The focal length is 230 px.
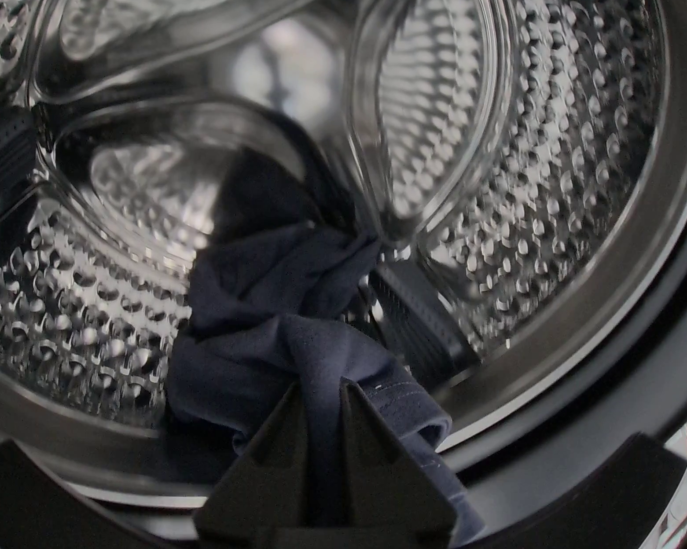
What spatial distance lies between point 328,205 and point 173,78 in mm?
183

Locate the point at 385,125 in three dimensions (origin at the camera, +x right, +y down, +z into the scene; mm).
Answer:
(41, -138, 186)

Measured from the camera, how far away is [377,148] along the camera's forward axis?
20.0 centimetres

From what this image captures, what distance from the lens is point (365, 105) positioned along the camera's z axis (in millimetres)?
162

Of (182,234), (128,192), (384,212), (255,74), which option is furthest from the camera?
(384,212)

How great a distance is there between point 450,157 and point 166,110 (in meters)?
0.298

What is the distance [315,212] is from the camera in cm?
23.4

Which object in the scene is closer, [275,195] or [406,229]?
[275,195]

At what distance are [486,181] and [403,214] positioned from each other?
0.367 ft

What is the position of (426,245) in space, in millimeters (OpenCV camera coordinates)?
(116, -40, 309)

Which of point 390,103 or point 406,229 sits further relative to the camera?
point 406,229

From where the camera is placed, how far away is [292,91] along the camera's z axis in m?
0.139

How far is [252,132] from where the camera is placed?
0.529 feet

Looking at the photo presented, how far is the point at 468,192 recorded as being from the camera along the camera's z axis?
256 millimetres

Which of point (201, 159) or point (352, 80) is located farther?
point (201, 159)

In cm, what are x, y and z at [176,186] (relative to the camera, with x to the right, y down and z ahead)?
(-16.1, -8.5, 17.6)

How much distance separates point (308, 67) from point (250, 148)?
0.278ft

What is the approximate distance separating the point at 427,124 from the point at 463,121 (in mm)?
50

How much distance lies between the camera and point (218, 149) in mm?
166

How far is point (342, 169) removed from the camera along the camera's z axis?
20.2 centimetres

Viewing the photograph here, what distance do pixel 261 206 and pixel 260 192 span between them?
1.5cm

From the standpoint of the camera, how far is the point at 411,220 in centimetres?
29.8

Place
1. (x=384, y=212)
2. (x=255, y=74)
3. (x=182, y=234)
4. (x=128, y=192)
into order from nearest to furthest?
(x=255, y=74) → (x=128, y=192) → (x=182, y=234) → (x=384, y=212)
